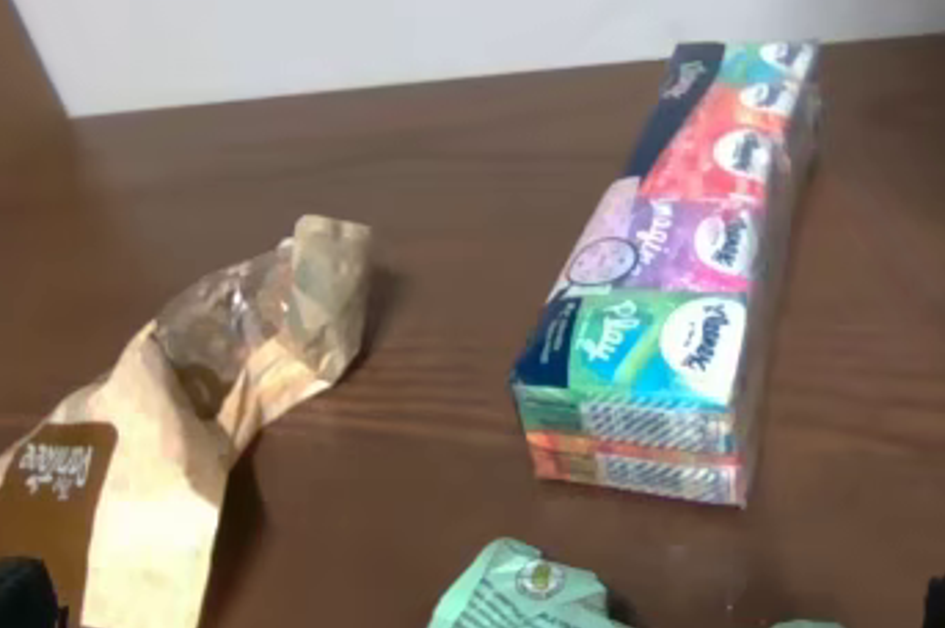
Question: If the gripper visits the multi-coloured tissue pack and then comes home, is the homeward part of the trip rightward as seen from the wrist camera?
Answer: No

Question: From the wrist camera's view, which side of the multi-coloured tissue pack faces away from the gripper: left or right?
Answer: Right

